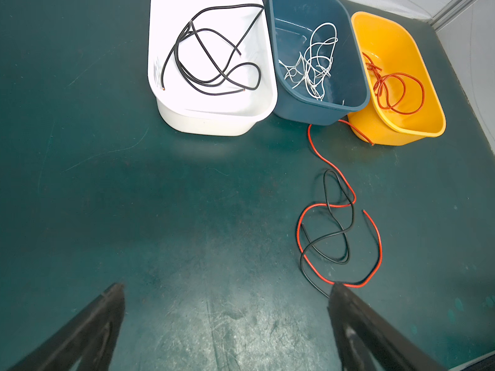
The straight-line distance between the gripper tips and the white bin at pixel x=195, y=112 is 19.2 centimeters.
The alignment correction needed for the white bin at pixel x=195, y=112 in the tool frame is 3.1 centimeters left and 4.4 centimeters up.
